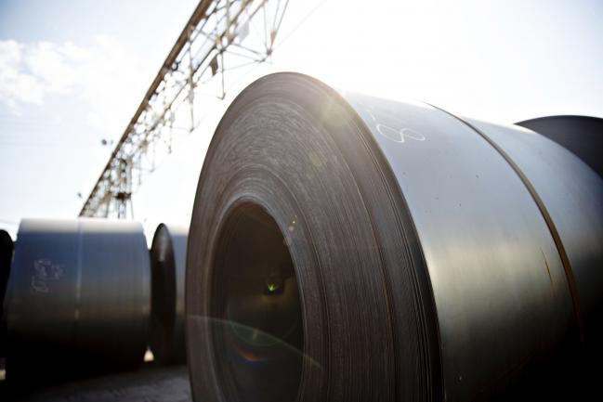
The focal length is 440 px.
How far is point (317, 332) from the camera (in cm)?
190.9
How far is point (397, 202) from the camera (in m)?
1.676
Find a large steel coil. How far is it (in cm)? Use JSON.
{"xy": [77, 297], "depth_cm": 461.6}
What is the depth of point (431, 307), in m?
1.590
